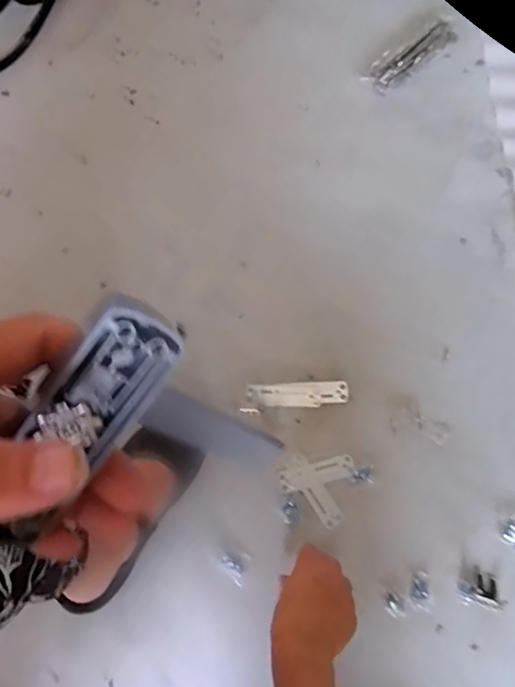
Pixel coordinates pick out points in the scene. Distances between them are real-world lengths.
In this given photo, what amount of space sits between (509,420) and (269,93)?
0.586 m

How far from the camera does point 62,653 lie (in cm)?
61.6

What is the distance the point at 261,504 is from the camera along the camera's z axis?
65.3 cm

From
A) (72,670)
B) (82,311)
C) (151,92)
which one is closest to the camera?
(72,670)

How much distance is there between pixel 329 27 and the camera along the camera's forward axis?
0.847m

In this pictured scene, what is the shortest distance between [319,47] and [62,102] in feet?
1.346

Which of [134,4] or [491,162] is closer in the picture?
[491,162]

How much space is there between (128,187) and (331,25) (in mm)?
416

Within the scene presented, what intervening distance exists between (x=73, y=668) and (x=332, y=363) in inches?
18.48

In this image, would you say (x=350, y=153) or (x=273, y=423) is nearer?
(x=273, y=423)

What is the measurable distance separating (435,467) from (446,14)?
2.285 ft

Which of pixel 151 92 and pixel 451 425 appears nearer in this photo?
pixel 451 425

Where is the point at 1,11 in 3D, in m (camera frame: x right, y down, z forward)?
(-0.414, -0.536, 0.867)

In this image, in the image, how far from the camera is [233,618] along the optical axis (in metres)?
0.624

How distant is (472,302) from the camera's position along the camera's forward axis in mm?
715

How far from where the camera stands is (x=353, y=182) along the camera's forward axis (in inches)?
30.66

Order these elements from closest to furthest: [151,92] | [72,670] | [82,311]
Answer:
[72,670] → [82,311] → [151,92]

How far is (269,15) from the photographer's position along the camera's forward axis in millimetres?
864

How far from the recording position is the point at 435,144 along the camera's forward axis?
79.5cm

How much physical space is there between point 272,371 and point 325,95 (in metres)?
0.439

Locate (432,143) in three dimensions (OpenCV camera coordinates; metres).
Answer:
(0.260, -0.296, 0.797)

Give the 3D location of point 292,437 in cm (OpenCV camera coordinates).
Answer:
(4.4, 11.9, 67.7)

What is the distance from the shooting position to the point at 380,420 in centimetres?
67.8
